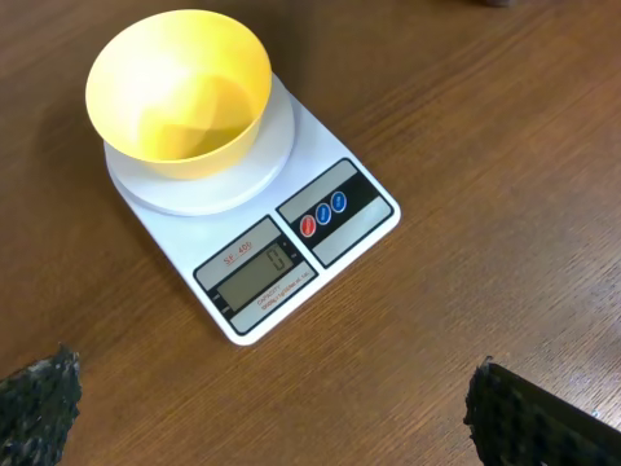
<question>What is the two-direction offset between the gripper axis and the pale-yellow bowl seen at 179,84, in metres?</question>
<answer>left 0.076 metres; up 0.034 metres</answer>
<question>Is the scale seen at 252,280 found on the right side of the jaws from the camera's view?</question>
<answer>no</answer>
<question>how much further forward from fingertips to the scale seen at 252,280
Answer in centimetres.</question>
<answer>approx. 17.4 centimetres</answer>
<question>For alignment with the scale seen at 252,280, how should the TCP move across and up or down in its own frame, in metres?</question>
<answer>left 0.018 metres; down 0.083 metres</answer>
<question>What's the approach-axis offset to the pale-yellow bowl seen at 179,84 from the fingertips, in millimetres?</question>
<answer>approx. 262 millimetres</answer>
